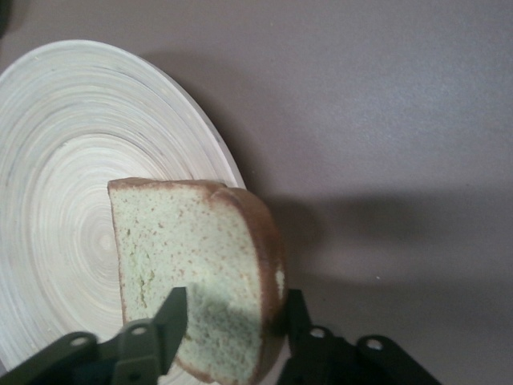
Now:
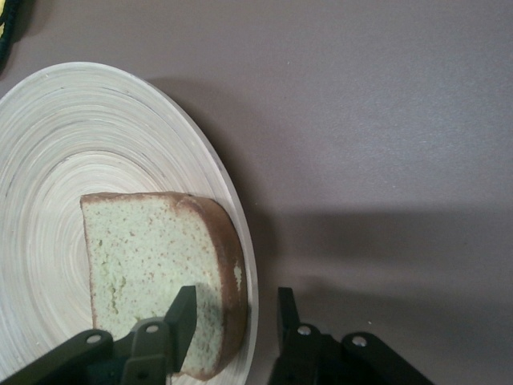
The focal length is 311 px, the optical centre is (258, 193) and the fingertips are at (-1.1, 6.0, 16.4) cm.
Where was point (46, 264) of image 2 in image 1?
[52, 251]
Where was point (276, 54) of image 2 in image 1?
[259, 16]
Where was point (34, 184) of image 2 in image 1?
[34, 172]
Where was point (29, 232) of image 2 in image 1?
[32, 220]
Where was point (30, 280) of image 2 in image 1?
[36, 268]
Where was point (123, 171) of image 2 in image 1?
[122, 152]
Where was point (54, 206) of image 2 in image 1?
[54, 193]
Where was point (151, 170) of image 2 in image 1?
[149, 149]
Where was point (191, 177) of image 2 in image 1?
[189, 152]
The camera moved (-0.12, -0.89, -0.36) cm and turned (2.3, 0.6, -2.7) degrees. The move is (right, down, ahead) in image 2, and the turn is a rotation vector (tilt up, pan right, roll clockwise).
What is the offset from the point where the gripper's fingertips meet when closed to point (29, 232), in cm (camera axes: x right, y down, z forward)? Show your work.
In image 1: (32, 220)
Lens distortion: small
Without the rotation = (32, 220) rotated by (-2.3, -0.6, 2.7) degrees = (25, 222)
Parallax in y = 222 − 232 = -10 px
Pixels from centre = 222 − 193 = 29 px
Depth = (focal length × move down − pixels from centre × move ahead) / parallax = (311 × (-0.89) − 29 × (-0.36)) / (-10) = (-276.79 − (-10.44)) / (-10) = -266.35 / (-10) = 26.6 cm
Right of the camera ≈ -19.8 cm
Down from the camera ≈ 3.3 cm
Offset = (right, down, depth) − fingertips = (-19.8, 3.3, 26.6) − (-1.1, 6.0, 16.4) = (-18.7, -2.7, 10.2) cm
Would closing now pinch that exact spot? no
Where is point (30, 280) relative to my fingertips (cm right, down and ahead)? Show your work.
In image 1: (36, 268)
Lens distortion: small
Without the rotation = (36, 268) rotated by (-2.3, -0.6, 2.7) degrees = (25, 271)
Parallax in y = 271 − 280 = -9 px, too small to triangulate
Depth ≈ 27.8 cm
Right of the camera ≈ -20.7 cm
Down from the camera ≈ 7.8 cm
Offset = (right, down, depth) − fingertips = (-20.7, 7.8, 27.8) − (-1.1, 6.0, 16.4) = (-19.6, 1.8, 11.4) cm
Would closing now pinch that exact spot? no
